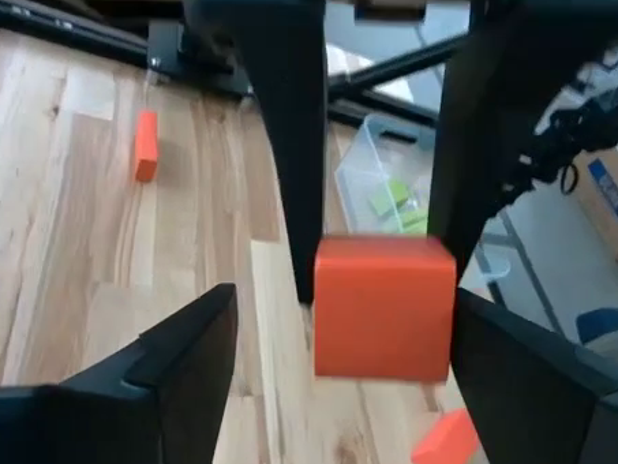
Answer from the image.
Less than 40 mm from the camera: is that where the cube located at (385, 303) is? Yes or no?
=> no
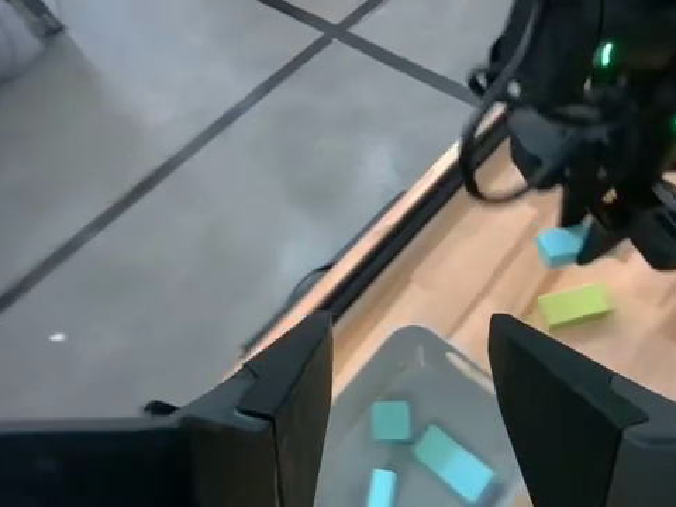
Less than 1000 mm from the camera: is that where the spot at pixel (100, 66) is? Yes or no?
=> no
